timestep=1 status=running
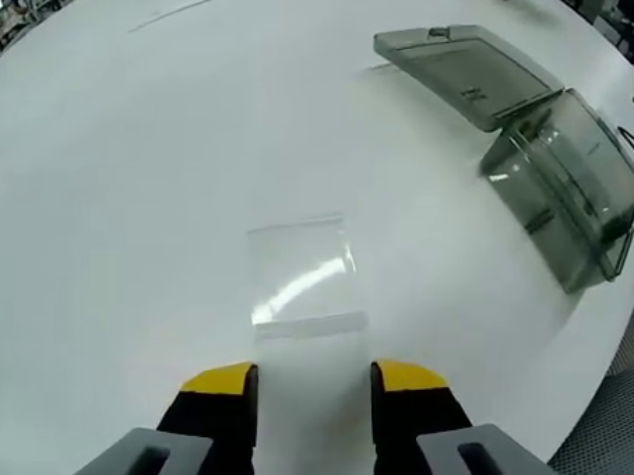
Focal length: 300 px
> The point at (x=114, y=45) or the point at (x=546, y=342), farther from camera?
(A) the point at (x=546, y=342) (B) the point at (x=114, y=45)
B
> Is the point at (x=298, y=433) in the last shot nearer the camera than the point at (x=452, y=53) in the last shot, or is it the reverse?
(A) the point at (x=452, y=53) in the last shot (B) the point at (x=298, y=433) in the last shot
B
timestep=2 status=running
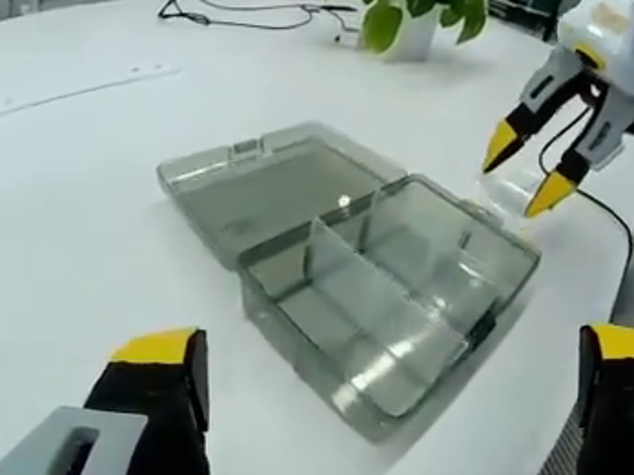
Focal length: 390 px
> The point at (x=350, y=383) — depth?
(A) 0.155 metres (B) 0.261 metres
A
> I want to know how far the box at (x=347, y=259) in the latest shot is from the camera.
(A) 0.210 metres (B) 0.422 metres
A
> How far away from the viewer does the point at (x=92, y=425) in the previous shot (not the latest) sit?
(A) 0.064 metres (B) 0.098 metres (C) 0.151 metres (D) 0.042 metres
B
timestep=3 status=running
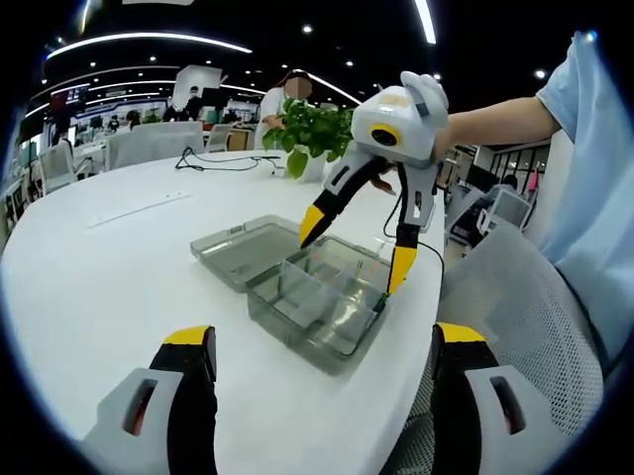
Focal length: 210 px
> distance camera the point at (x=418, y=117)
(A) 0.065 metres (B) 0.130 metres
B
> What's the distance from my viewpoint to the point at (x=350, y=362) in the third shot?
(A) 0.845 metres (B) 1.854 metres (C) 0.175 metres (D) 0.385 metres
C
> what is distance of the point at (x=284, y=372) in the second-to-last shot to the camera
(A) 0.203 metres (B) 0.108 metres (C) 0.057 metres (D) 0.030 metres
A
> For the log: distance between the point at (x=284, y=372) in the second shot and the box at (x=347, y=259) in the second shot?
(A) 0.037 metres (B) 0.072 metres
B
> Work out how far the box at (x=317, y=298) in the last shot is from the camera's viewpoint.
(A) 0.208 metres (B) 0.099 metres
A
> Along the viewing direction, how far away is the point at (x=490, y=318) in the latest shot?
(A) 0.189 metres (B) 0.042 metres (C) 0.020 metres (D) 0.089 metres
A
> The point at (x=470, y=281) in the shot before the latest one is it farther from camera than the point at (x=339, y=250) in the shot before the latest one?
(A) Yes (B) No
A
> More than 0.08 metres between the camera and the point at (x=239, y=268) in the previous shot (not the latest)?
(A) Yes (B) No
A
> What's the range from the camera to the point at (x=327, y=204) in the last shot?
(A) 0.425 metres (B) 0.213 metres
B
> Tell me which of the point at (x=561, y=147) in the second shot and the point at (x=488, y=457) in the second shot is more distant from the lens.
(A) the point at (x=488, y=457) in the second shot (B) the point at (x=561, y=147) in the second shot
B
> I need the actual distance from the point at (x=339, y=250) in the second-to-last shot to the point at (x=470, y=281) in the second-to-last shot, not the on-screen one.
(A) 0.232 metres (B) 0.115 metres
B
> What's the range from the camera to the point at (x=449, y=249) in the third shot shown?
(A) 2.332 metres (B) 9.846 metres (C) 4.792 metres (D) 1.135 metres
A
